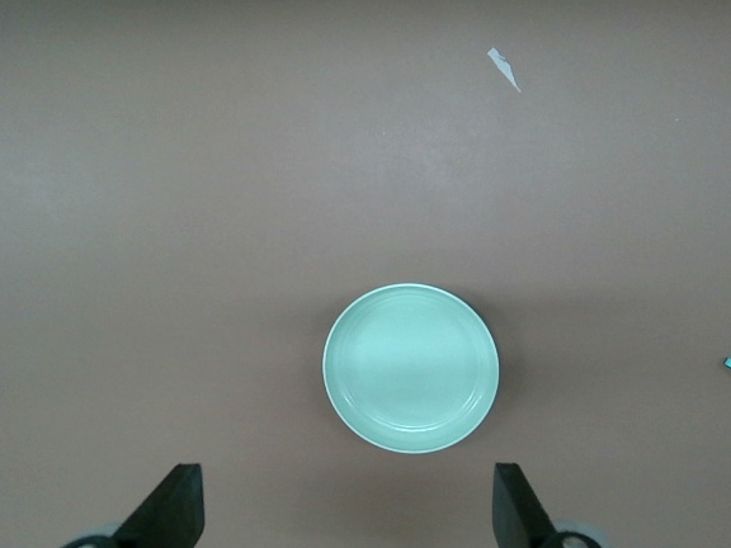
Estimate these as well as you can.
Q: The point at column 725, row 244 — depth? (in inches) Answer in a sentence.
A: The distance from the camera to the point at column 725, row 244 is 19.7 inches.
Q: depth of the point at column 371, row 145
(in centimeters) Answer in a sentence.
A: In this image, the depth of the point at column 371, row 145 is roughly 55.0 centimeters.
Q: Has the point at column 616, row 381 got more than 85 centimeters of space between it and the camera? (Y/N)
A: N
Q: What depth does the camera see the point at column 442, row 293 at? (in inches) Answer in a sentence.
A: Along the camera's viewing axis, the point at column 442, row 293 is 21.0 inches out.
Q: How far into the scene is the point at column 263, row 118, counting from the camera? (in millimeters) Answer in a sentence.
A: The depth of the point at column 263, row 118 is 566 millimeters.
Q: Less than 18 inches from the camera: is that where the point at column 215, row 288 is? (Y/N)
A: N
